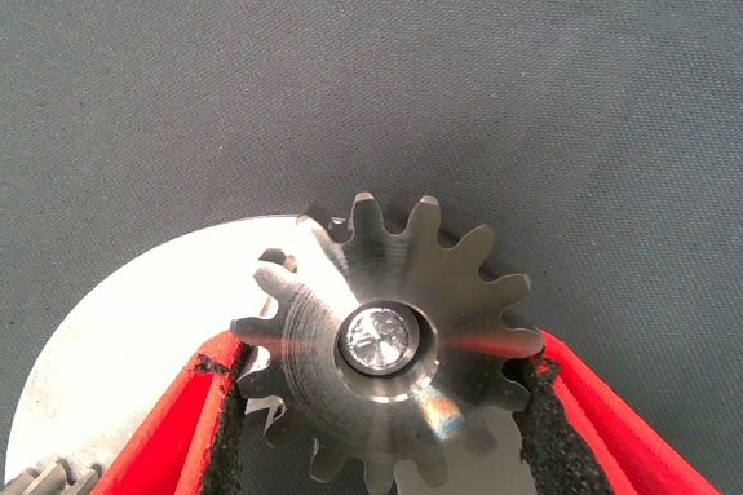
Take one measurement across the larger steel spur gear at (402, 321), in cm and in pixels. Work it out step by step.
Real size ≈ 4.2 cm
Edges: (310, 435), (480, 226)
Size in the image = √((480 − 310)² + (435 − 226)²) = 269 px
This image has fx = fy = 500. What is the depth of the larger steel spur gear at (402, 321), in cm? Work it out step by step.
Depth = focal length × real size / size in the image = 500 × 4.2 / 269 = 7.8 cm
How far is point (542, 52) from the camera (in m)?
0.12
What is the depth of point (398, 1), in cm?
11.3
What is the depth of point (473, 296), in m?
0.08
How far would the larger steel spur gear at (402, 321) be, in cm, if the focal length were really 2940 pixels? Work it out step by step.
Depth = focal length × real size / size in the image = 2940 × 4.2 / 269 = 45.9 cm
